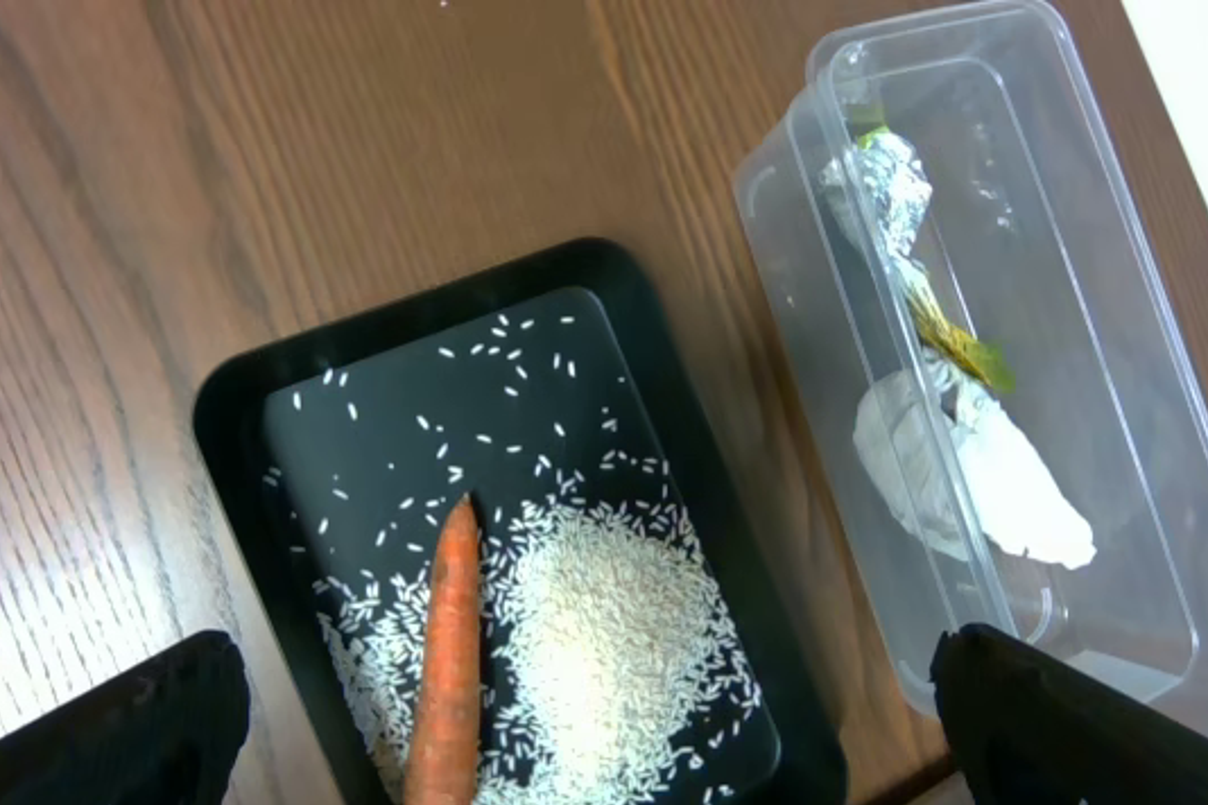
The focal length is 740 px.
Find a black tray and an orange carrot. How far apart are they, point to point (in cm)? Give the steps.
Black tray: pixel (229, 442), depth ≈ 28.7 cm
Orange carrot: pixel (444, 656), depth ≈ 29.1 cm
Gap in the image plane ≈ 12.0 cm
Depth gap = 29.1 − 28.7 = 0.4 cm
Distance = √(gap in the image plane² + depth gap²) = √(12.0² + 0.4²) = 12.0 cm
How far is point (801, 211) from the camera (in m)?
0.31
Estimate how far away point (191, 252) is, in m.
0.30
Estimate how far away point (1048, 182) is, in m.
0.33
